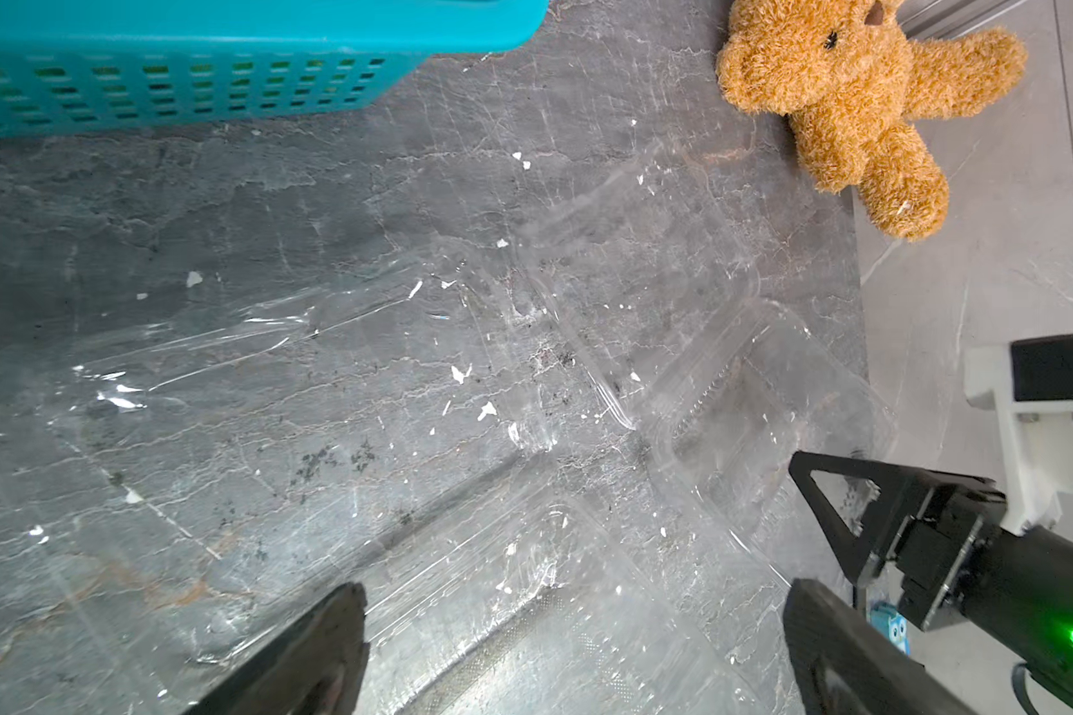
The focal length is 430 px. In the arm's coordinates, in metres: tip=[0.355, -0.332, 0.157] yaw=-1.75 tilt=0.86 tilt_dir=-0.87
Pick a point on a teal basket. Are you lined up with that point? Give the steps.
Teal basket: at (298, 46)
Spot straight below the gripper: (406, 523)
Error right in the image: about -0.060 m
Error up in the image: about 0.127 m
Image right, in the arm's axes = (cos(yaw), sin(yaw)) = (cos(-1.75), sin(-1.75)) = (-0.178, -0.984)
Image up, in the arm's axes = (-sin(yaw), cos(yaw)) = (0.984, -0.178)
Move = error right * image right + error up * image up = -0.060 * (-0.178, -0.984) + 0.127 * (0.984, -0.178) = (0.136, 0.036) m
New position = tip + move = (0.355, -0.332) + (0.136, 0.036) = (0.491, -0.296) m
Distance to move = sqrt(0.136^2 + 0.036^2) = 0.141 m
Lined up (within 0.02 m)? 0.141 >= 0.02, so no
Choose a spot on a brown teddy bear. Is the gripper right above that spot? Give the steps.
Brown teddy bear: at (822, 62)
Spot straight below the gripper: (406, 523)
Error right in the image: about 0.287 m
Error up in the image: about 0.321 m
Image right, in the arm's axes = (cos(yaw), sin(yaw)) = (cos(-1.75), sin(-1.75)) = (-0.178, -0.984)
Image up, in the arm's axes = (-sin(yaw), cos(yaw)) = (0.984, -0.178)
Move = error right * image right + error up * image up = 0.287 * (-0.178, -0.984) + 0.321 * (0.984, -0.178) = (0.265, -0.340) m
New position = tip + move = (0.355, -0.332) + (0.265, -0.340) = (0.620, -0.672) m
Distance to move = sqrt(0.265^2 + (-0.340)^2) = 0.431 m
Lined up (within 0.02 m)? 0.431 >= 0.02, so no
